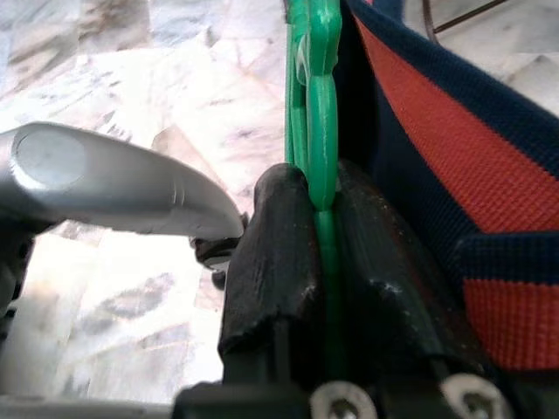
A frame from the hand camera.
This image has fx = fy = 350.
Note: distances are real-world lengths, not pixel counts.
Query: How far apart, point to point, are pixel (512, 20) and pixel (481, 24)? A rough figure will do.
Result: Estimated: 8 centimeters.
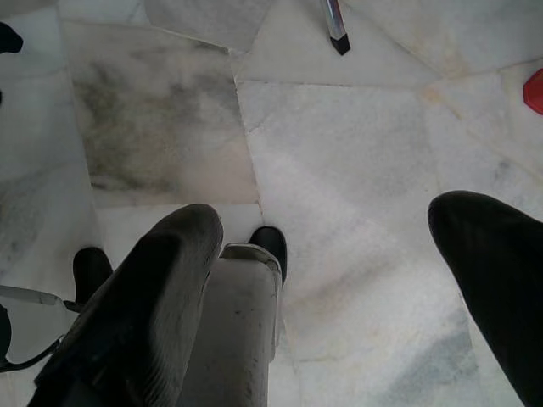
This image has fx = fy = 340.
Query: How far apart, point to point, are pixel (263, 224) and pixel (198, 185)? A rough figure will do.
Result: Estimated: 14 centimeters.
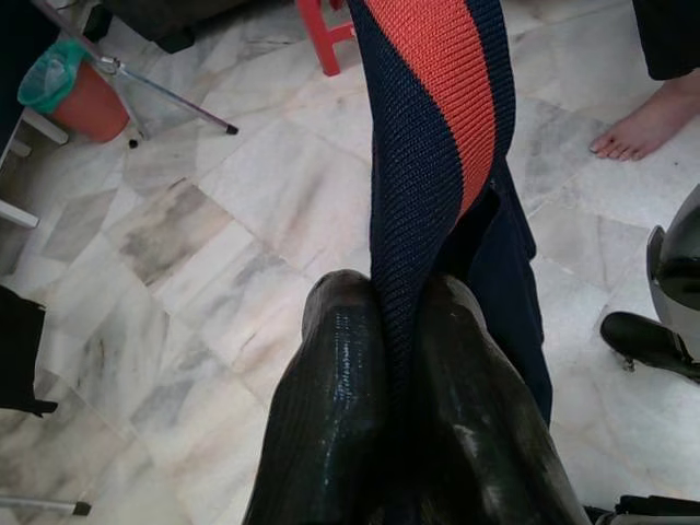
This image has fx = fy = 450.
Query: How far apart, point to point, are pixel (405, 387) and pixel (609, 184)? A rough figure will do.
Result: Estimated: 91 centimeters.
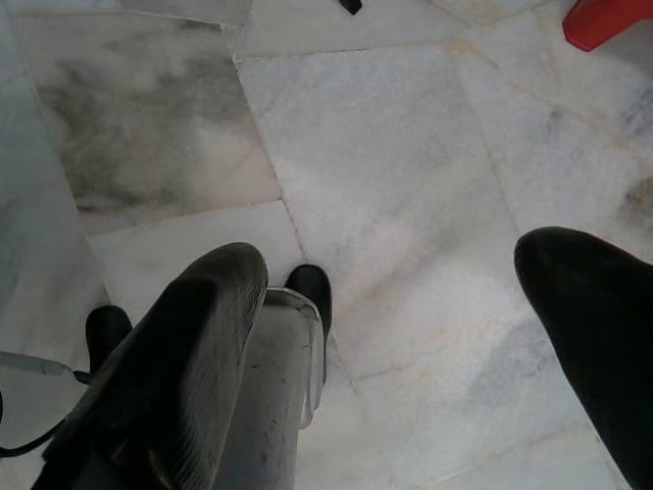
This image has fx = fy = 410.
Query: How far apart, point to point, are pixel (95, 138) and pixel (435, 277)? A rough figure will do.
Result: Estimated: 56 centimeters.
